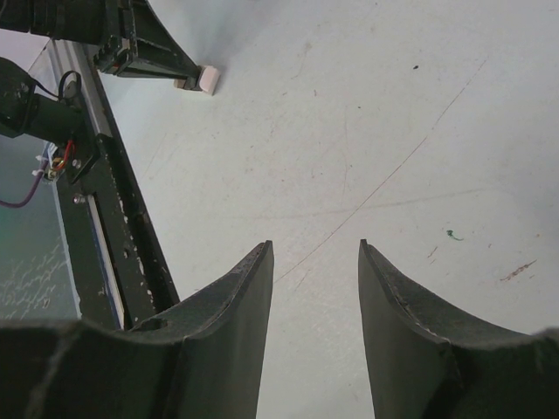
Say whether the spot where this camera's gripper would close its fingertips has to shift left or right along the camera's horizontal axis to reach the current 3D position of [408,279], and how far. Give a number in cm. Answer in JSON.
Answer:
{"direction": "right", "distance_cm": 2.2}

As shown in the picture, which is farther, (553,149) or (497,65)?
(497,65)

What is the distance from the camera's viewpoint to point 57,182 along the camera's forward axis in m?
0.626

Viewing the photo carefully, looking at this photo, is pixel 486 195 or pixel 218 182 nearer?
pixel 486 195

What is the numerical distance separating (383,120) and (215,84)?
0.225 metres

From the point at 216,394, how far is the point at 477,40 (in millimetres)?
308

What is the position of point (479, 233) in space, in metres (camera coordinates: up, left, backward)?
(-0.016, -0.135, -0.241)

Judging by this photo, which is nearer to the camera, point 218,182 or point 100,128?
point 218,182

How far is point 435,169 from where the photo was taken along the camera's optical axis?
0.885ft

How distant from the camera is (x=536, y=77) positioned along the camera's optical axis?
0.789 feet

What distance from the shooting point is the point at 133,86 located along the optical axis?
1.856 ft

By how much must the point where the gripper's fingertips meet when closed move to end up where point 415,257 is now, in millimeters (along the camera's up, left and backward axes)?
(-18, -84, -115)

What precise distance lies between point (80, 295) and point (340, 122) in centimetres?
40.0

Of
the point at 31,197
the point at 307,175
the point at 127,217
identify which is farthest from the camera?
the point at 31,197

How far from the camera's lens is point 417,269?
26.1 cm

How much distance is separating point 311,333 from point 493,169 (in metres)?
0.184

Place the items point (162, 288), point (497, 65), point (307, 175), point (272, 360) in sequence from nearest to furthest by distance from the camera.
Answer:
point (497, 65), point (272, 360), point (307, 175), point (162, 288)

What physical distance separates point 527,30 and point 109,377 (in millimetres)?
322

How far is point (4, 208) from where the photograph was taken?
727mm

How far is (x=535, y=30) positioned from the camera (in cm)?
24.7

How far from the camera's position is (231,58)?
0.446 meters

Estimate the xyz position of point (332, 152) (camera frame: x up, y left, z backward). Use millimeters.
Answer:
(50, -47, -329)

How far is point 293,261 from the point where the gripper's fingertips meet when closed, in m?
0.181

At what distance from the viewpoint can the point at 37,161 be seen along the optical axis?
69.7 centimetres

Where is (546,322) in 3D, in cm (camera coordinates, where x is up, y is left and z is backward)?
(-6.7, -15.9, -20.7)

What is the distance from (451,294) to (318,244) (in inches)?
4.48

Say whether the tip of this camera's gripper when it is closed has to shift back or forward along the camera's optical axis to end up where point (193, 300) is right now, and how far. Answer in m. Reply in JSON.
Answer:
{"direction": "back", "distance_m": 0.055}
